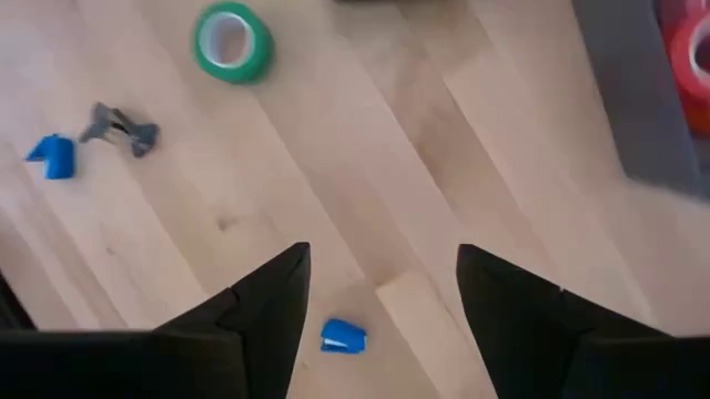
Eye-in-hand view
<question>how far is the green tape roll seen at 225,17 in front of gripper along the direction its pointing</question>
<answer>Approximately 0.225m.</answer>
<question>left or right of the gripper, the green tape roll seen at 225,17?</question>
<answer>Left, that's it.</answer>
